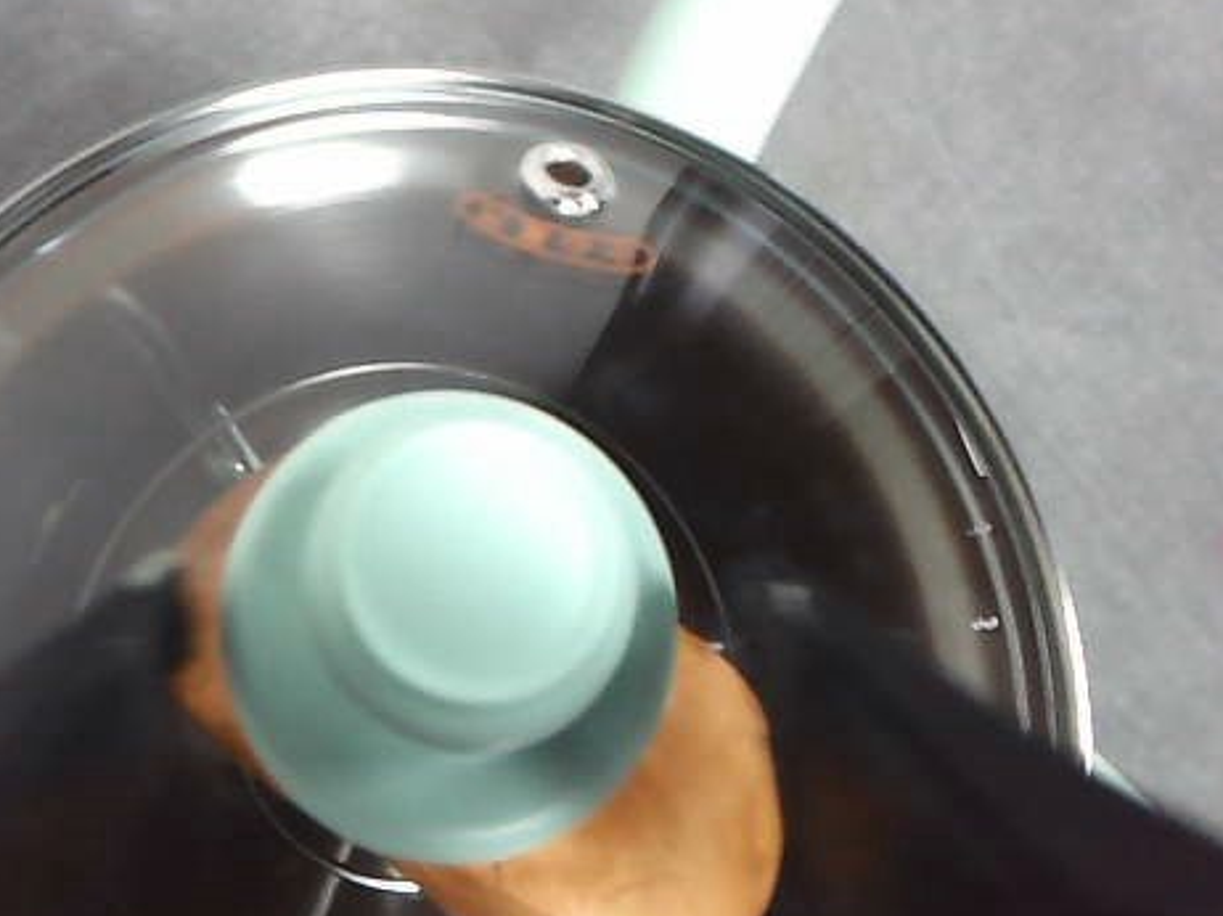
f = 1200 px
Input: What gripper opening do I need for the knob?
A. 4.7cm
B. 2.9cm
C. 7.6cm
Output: A. 4.7cm
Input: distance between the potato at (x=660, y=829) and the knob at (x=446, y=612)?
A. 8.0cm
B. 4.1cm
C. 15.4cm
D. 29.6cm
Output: B. 4.1cm
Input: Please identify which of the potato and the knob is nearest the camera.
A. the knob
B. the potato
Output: A. the knob
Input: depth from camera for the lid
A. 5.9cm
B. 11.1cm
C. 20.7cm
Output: B. 11.1cm
